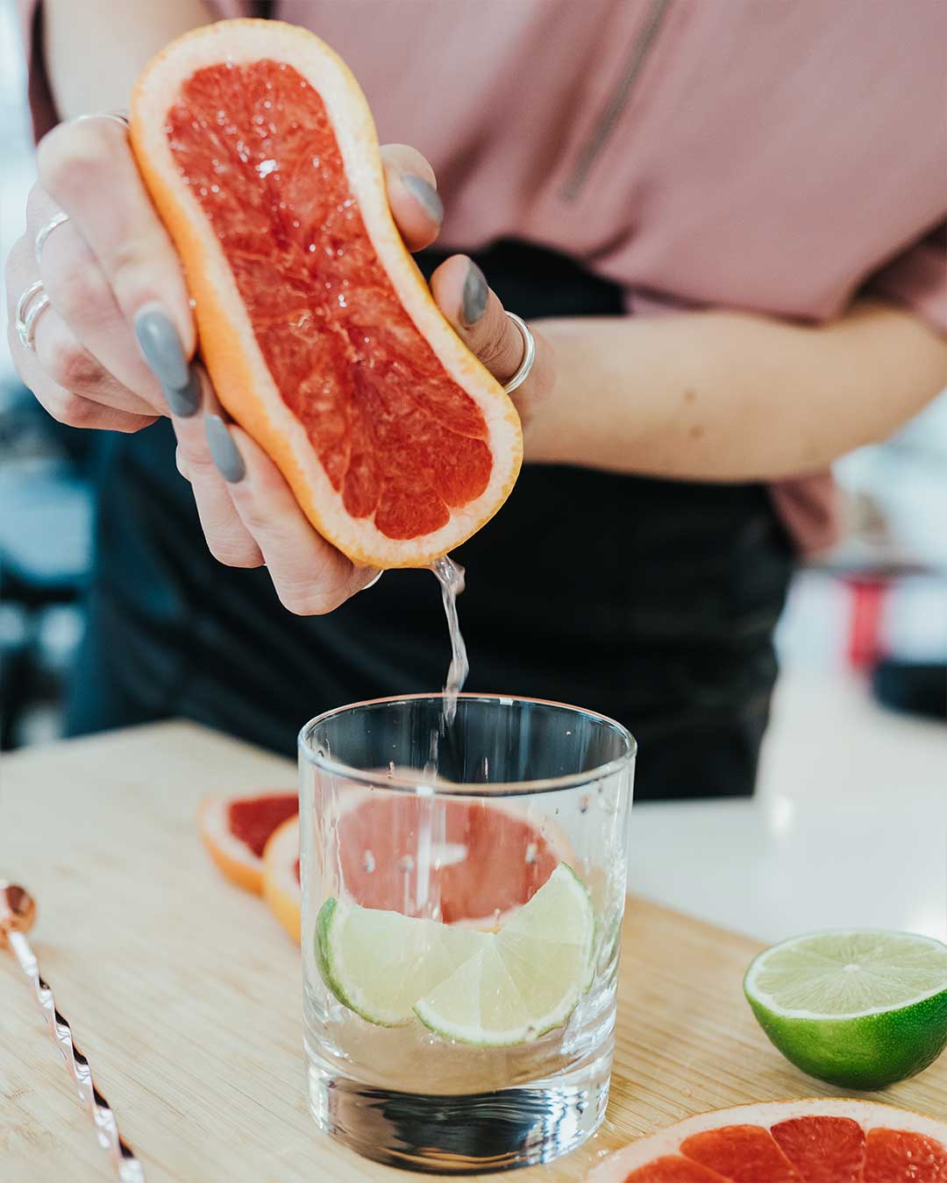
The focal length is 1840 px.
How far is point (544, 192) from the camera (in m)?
0.650
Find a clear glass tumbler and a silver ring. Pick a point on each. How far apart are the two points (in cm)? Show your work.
Clear glass tumbler: at (463, 925), depth ~ 45.3 cm
Silver ring: at (526, 354), depth ~ 48.2 cm
Difference across the image ~ 14.5 cm
Depth difference = 48.2 - 45.3 = 2.9 cm
Straight-line distance = sqrt(difference across the image**2 + depth difference**2) = sqrt(14.5**2 + 2.9**2) = 14.8 cm
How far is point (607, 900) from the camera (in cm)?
43.8
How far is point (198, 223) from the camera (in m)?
0.421
